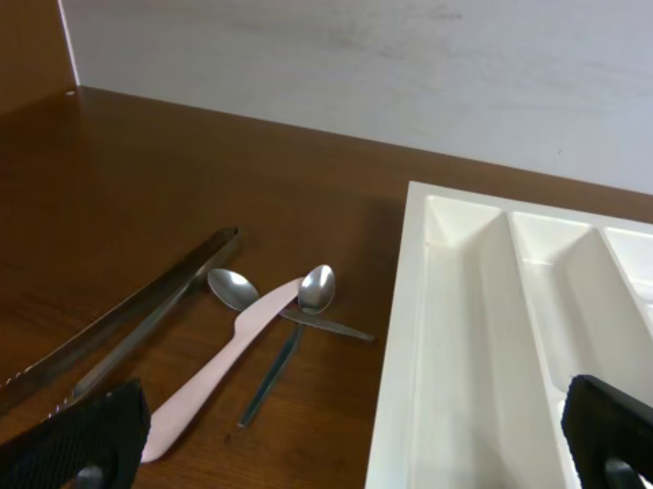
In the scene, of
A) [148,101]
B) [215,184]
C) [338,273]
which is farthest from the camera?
[148,101]

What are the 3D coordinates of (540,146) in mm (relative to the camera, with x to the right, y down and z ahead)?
(279, -129, 554)

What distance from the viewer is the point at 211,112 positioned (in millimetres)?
645

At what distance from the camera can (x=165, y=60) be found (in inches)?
24.66

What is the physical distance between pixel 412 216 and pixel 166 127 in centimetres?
37.9

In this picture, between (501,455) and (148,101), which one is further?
(148,101)

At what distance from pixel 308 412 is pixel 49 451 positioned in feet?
0.699

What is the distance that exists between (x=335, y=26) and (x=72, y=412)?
21.87 inches

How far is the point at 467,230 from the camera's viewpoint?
0.403 meters

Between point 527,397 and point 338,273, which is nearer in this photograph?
point 527,397

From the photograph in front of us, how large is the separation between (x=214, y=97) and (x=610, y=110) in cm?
52.1

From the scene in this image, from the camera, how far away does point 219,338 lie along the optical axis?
31.0cm

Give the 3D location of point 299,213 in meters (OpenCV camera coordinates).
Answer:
(-0.026, -0.031, 0.448)

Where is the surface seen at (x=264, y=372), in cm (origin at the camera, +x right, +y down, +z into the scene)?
(-4.0, 8.4, 29.0)

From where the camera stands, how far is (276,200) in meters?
0.464

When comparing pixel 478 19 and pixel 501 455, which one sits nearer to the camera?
pixel 501 455

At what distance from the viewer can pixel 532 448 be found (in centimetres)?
22.9

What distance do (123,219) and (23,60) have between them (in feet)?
1.131

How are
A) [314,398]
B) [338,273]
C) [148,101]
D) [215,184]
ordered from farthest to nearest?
[148,101], [215,184], [338,273], [314,398]

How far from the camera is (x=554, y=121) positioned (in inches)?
21.00

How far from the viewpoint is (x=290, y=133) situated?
0.606 meters

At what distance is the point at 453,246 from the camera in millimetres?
409

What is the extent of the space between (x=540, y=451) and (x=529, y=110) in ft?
1.450
